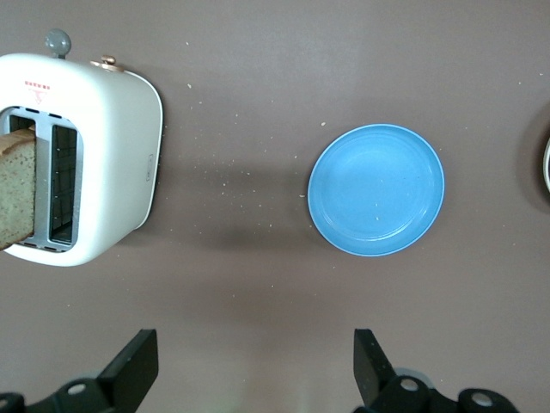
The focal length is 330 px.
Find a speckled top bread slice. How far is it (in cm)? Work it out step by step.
Pixel: (18, 145)
Opposite edges: (17, 130), (17, 241)
Apparent span = 241 - 130 = 111 px
Actual span: about 11.3 cm
Depth = focal length * actual span / apparent span = 330 * 11.3 / 111 = 33.6 cm
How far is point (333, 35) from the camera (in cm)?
44.7
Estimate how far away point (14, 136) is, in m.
0.32
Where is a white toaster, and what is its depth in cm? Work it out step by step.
Pixel: (94, 112)
Opposite edges: (81, 64), (81, 263)
Apparent span = 263 - 64 = 199 px
Actual span: about 21.2 cm
Depth = focal length * actual span / apparent span = 330 * 21.2 / 199 = 35.2 cm
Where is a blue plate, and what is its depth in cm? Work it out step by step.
Pixel: (376, 188)
Opposite edges: (308, 190), (443, 190)
Apparent span = 443 - 308 = 135 px
Actual span: about 19.7 cm
Depth = focal length * actual span / apparent span = 330 * 19.7 / 135 = 48.2 cm
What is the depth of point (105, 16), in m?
0.44
